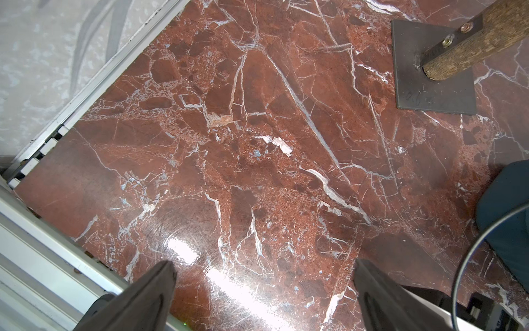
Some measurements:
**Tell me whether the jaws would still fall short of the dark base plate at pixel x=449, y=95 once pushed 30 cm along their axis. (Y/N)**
N

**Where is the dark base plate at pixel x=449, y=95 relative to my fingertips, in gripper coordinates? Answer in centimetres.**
right: 30.1 cm, up: 4.6 cm and forward: 25.1 cm

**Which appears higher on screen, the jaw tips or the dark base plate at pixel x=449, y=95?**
the dark base plate at pixel x=449, y=95

